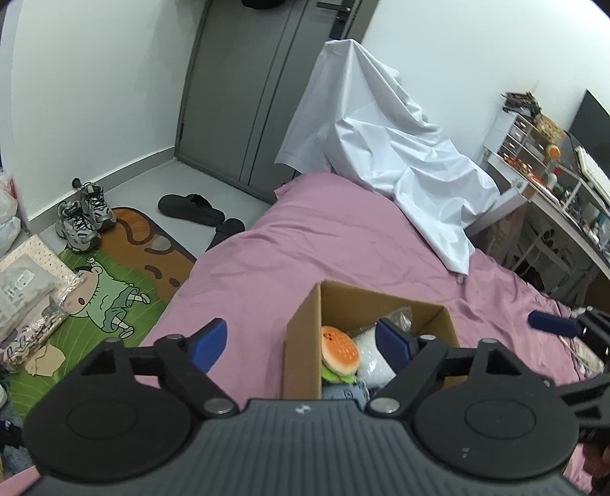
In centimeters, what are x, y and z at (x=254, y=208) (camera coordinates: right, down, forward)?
(-22.4, -22.0, 132.6)

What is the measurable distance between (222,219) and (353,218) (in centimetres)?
72.5

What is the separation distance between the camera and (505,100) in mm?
749

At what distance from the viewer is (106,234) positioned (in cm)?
89.0

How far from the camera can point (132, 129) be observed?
105.4 cm

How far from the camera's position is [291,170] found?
1.27 m

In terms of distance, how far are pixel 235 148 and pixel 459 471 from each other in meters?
1.44

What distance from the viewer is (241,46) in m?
1.02

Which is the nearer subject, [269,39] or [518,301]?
[518,301]

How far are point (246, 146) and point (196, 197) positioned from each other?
370mm

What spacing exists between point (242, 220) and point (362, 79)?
78.0 centimetres

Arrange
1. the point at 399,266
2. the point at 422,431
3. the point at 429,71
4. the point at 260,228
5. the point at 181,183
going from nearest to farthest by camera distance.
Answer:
1. the point at 422,431
2. the point at 260,228
3. the point at 399,266
4. the point at 429,71
5. the point at 181,183

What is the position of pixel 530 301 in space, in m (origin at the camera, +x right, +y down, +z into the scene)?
(0.600, 0.124, 0.557)

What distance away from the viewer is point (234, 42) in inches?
39.76

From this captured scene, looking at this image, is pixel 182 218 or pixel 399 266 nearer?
pixel 399 266

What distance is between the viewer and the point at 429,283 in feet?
1.56

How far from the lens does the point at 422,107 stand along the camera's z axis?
0.92 metres

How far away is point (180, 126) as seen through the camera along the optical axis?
4.413ft

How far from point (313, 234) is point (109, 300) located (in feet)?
2.22

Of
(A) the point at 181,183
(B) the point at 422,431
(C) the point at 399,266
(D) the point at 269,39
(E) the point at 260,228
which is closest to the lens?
(B) the point at 422,431

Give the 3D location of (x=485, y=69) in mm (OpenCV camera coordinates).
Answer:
(698, -703, 732)

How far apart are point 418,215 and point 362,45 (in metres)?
0.77

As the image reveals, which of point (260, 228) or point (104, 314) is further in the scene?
point (104, 314)
